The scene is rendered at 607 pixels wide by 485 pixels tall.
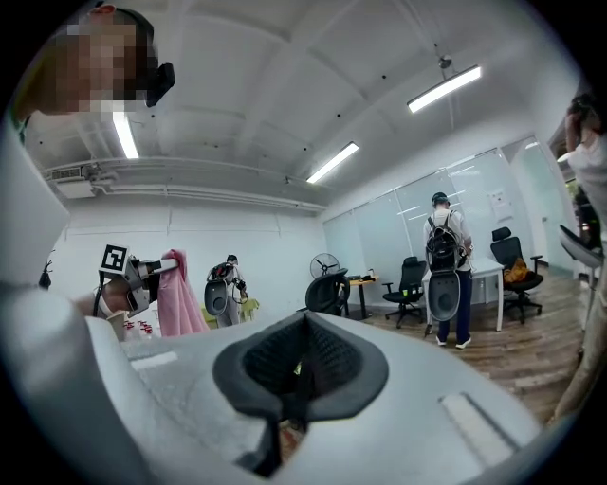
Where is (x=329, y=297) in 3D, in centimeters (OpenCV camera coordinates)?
(12.5, 28.5, 68.3)

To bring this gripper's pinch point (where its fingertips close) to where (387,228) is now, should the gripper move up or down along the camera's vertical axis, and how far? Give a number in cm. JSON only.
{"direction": "up", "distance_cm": 32.4}

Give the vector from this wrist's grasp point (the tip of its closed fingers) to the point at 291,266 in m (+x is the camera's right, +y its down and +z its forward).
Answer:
(-0.338, 0.638, 3.686)

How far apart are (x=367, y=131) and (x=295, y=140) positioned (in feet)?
5.43

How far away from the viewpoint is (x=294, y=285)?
3704mm

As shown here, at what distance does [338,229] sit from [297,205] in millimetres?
1360

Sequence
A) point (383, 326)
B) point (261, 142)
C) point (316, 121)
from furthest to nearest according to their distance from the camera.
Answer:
point (261, 142) → point (316, 121) → point (383, 326)

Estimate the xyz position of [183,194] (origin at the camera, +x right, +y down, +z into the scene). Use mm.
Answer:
(-2382, -914, 2260)

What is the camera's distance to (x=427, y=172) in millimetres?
2167

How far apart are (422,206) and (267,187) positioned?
3.77m

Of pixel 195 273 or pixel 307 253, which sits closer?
pixel 195 273

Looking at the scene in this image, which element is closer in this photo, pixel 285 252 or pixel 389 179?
pixel 389 179

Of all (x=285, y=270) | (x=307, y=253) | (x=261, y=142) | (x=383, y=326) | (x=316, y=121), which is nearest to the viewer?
(x=383, y=326)

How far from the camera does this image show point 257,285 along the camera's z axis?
3.19 m

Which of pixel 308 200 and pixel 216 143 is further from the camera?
pixel 308 200

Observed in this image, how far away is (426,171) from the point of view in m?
2.18

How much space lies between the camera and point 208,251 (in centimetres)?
279.2

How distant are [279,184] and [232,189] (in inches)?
53.67

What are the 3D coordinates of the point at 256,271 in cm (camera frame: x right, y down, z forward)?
(-113.9, 72.5, 327.2)

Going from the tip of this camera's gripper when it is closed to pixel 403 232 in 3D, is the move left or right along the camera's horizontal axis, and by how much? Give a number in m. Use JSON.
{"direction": "right", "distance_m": 2.057}

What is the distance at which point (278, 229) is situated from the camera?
152.24 inches

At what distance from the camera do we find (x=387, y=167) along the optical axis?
9.299 feet

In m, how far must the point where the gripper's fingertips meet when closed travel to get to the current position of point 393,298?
2.65

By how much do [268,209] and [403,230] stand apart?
334.8cm

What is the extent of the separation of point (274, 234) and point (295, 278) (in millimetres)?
1318

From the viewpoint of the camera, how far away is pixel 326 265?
4.09 meters

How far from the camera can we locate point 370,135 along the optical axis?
2722 mm
